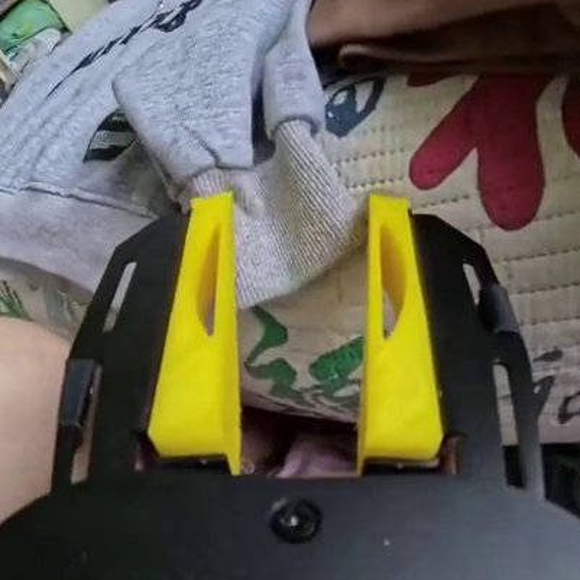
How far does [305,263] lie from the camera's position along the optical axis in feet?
0.587

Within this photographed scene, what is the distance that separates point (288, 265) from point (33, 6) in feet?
9.016

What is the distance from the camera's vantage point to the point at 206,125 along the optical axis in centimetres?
17.9

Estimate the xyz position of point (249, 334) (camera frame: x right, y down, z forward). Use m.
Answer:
(-0.023, 0.026, 0.235)

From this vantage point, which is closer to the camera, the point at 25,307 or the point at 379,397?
the point at 379,397

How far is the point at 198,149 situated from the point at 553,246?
0.158m

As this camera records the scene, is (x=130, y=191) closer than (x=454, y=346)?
No

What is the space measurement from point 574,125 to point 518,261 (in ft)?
0.208

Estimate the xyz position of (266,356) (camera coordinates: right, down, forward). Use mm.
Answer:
(-13, 39, 237)

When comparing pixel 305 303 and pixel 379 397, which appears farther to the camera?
pixel 305 303

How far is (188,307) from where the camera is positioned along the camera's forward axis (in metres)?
0.085

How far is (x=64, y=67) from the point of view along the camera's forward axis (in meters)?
0.605

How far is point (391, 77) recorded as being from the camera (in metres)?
0.193

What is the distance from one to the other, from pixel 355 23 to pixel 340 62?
0.026 metres

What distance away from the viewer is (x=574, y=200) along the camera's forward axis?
134mm

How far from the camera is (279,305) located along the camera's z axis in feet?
0.696

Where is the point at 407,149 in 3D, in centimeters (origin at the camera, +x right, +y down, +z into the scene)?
(5.4, -6.3, 17.3)

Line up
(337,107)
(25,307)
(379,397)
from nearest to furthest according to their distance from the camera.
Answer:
(379,397), (337,107), (25,307)

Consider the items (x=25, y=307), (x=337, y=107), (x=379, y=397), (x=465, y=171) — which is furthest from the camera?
(x=25, y=307)

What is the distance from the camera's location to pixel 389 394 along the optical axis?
7.1 centimetres

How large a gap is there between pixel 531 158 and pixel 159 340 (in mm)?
154

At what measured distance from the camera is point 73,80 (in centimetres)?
49.6

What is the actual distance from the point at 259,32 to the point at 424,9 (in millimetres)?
103
